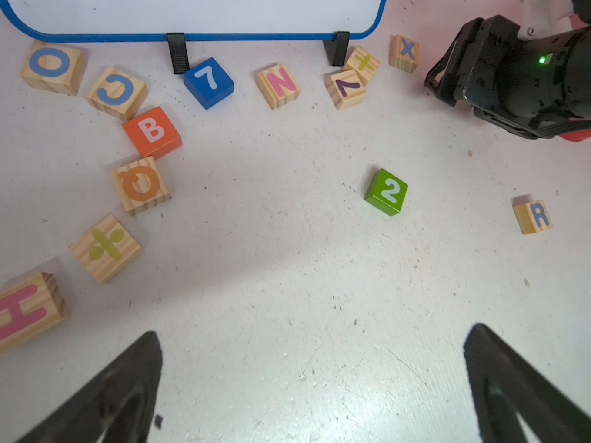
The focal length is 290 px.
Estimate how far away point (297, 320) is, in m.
0.221
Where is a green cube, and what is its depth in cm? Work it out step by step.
Location: (385, 192)
Edges: (371, 182), (402, 202)
Span in the image = √((402 - 371)² + (202 - 182)²) = 37 px
True span ≈ 3.3 cm
Distance from the camera = focal length · true span / span in the image = 290 · 3.3 / 37 = 25.9 cm
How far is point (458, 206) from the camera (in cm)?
29.8
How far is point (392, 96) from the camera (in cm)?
31.4
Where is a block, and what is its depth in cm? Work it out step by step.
Location: (26, 310)
Edges: (13, 287), (37, 335)
Span in the image = √((37 - 13)² + (335 - 287)²) = 54 px
True span ≈ 2.9 cm
Distance from the camera = focal length · true span / span in the image = 290 · 2.9 / 54 = 15.6 cm
